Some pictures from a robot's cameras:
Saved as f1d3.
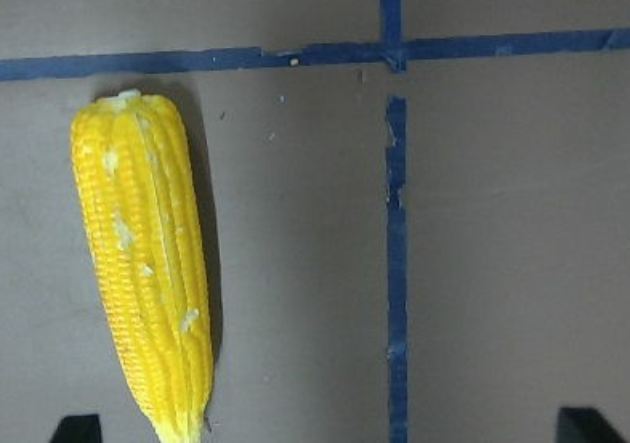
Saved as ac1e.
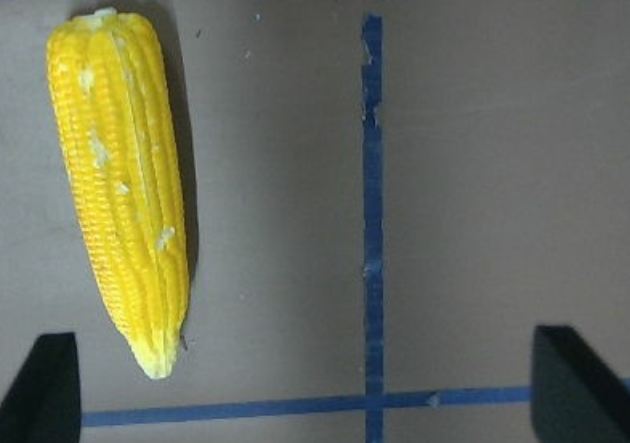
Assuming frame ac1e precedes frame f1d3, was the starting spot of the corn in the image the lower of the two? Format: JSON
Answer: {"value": "no"}
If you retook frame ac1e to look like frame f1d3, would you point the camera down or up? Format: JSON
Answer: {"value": "up"}
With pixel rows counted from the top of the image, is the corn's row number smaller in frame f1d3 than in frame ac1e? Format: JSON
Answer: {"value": "no"}
